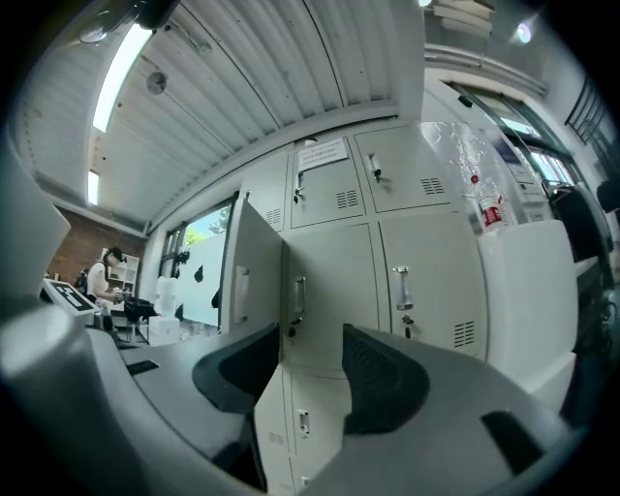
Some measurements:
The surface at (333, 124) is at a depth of 1.165 metres.
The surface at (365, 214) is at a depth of 0.435 metres.
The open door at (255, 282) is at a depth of 0.318 metres.
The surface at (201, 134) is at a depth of 1.200 metres.
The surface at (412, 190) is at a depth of 0.395 metres.
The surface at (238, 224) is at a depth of 0.269 metres.
